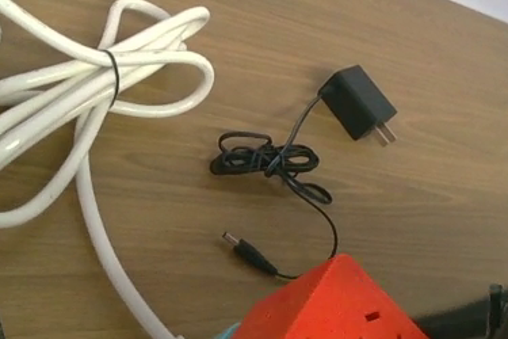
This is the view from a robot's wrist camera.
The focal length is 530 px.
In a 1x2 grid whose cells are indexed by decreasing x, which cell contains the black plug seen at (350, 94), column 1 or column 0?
column 0
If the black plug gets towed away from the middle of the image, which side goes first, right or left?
right
